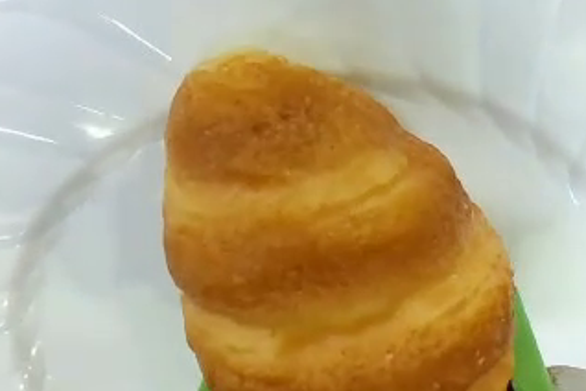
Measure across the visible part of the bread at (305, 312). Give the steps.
Real size ≈ 5.7 cm
Edge pixels: (188, 343), (509, 259)
Apparent size = √((509 - 188)² + (343 - 259)²) = 332 px
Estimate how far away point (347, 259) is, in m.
0.097
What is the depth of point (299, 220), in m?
0.097
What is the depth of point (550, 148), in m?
0.126
